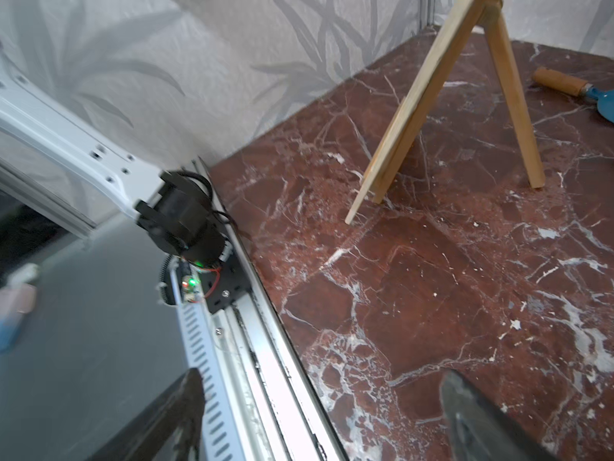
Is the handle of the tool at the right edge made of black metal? No, the handle is brown and looks like wood.
Is point x=421, y=435 nearer to the camera than the wooden easel near x=519, y=108, or the other way round? Point x=421, y=435
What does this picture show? It shows a wooden easel-like stand on a reddish marbled surface, beside a white metal rail with a black mechanical part, seen from above a gripper.
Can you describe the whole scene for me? A dark red marbled surface with white veins holds a light wooden stand with splayed legs, and a tool with a wooden handle and a blue part lies near the right edge. On the left is a pale metal frame with a rail, a black mechanical part and some wires, next to a smooth grey panel. Behind the surface is a light wall with a grey leaf pattern, and dark gripper fingers show at the bottom.
